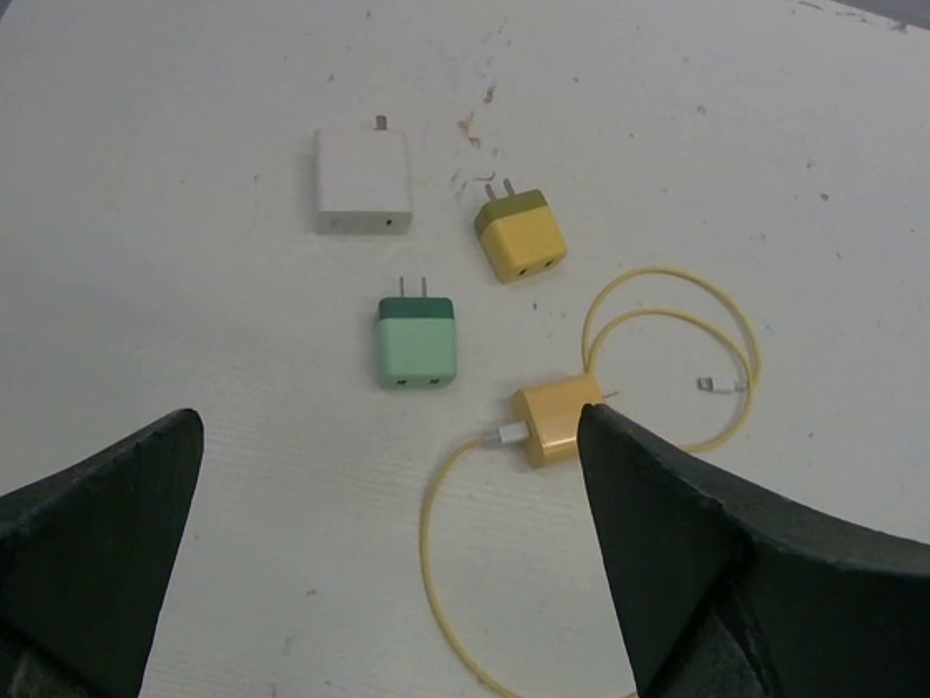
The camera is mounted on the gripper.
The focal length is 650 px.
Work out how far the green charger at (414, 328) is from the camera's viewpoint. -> around 342 mm
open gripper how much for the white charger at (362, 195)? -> around 53 mm
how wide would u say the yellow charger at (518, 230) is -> around 45 mm
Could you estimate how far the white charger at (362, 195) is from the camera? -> around 365 mm
